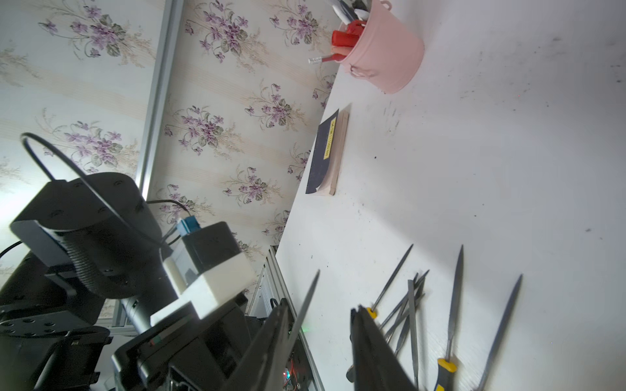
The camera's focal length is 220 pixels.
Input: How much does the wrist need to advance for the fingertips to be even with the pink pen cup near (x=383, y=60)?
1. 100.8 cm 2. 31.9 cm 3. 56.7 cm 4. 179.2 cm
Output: 2
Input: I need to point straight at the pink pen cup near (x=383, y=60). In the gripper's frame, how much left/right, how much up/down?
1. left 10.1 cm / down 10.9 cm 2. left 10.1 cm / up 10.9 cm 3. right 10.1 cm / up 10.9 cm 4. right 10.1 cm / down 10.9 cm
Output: 3
